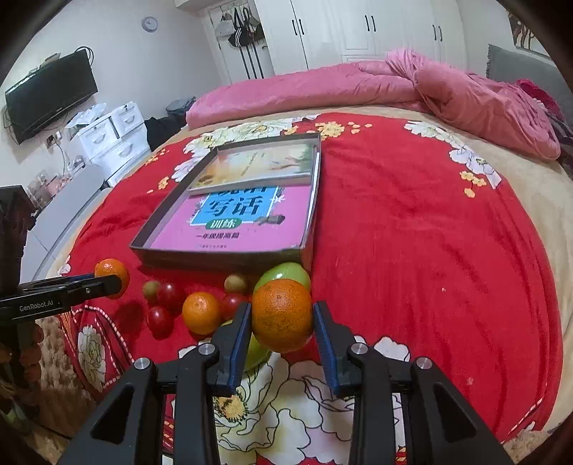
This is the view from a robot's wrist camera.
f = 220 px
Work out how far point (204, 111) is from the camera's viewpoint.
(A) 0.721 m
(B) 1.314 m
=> A
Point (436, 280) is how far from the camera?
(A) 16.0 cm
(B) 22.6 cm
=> A
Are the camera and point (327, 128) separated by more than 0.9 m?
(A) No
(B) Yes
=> A
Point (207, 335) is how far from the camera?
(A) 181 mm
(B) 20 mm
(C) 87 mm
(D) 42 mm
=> A
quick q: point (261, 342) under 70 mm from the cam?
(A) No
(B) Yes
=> A
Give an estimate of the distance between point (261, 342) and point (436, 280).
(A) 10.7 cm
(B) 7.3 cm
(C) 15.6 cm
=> C
